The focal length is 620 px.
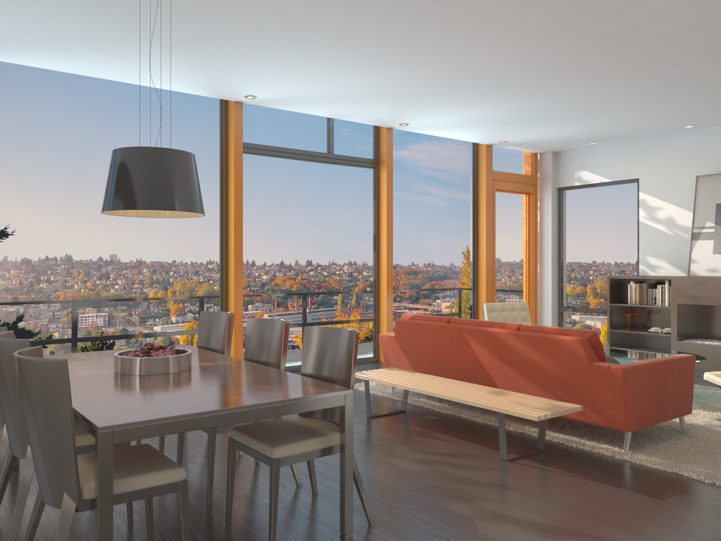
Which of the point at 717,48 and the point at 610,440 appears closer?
the point at 610,440

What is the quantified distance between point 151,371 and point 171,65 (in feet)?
11.3

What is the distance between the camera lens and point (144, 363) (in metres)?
3.39

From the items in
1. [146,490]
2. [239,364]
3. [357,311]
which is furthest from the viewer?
[357,311]

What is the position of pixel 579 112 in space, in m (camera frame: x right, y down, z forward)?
(2.64, -1.83, 7.51)

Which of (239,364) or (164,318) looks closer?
(239,364)

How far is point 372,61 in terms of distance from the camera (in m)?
5.64

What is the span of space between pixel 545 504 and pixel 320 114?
5.45m

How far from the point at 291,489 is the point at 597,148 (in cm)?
784

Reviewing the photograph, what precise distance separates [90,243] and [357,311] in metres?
3.45

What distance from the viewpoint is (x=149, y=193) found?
3.32m

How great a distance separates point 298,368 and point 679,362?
4.44m

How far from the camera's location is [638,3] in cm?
438

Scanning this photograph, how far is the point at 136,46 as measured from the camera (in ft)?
17.2

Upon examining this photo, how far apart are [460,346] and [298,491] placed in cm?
215

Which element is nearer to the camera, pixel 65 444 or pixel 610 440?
pixel 65 444

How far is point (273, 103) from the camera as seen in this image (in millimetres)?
7115

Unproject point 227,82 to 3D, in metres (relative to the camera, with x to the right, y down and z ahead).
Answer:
(-1.34, -1.84, 6.29)

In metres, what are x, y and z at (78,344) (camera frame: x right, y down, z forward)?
(-2.80, 0.78, 6.20)

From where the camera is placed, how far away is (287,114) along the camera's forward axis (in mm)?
7641

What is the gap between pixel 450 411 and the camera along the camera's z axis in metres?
5.50

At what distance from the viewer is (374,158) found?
8.44 meters

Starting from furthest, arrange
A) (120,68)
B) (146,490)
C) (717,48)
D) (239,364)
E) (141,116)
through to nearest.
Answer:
(141,116) > (120,68) > (717,48) > (239,364) > (146,490)
